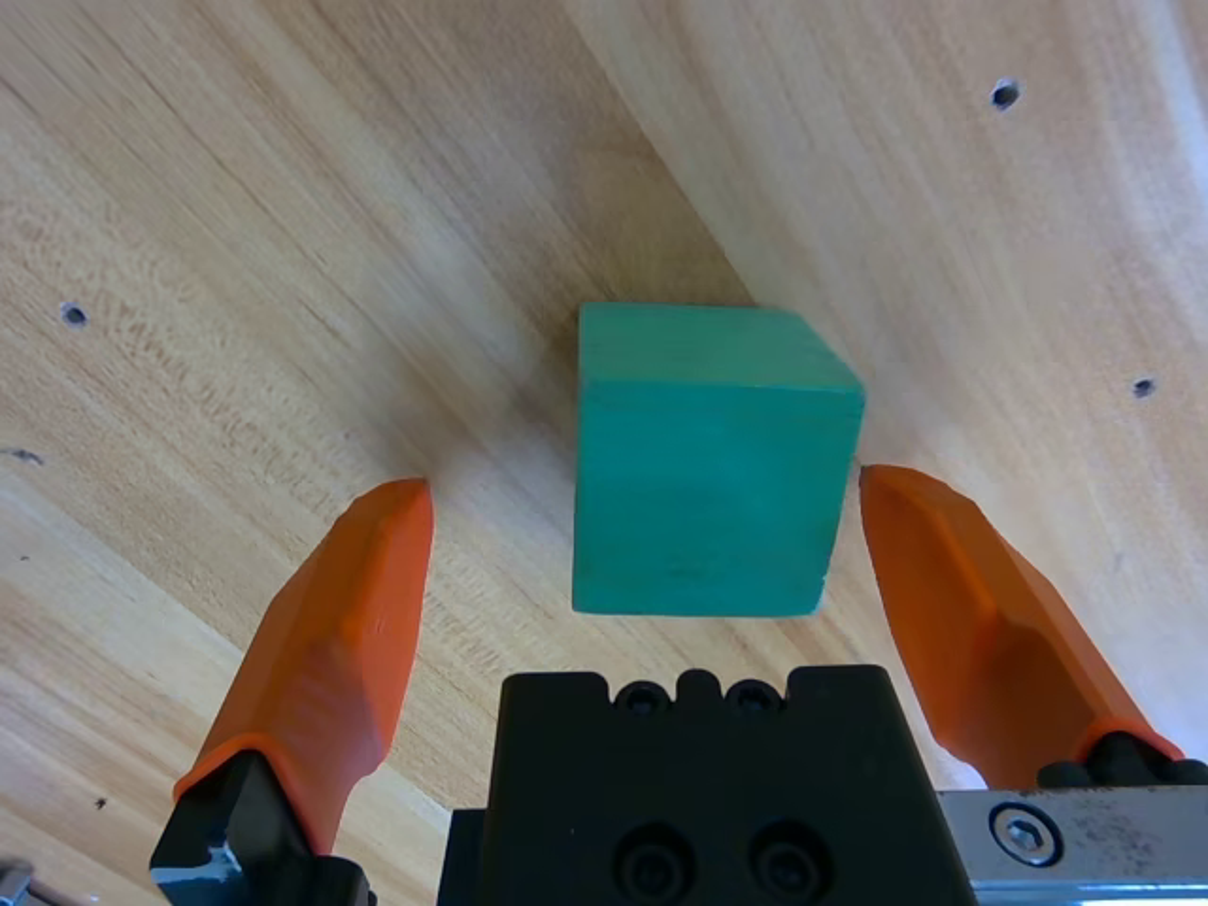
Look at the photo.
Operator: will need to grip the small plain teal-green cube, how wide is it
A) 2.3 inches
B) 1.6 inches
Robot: B
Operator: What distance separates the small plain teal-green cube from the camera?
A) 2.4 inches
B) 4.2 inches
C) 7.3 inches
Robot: B
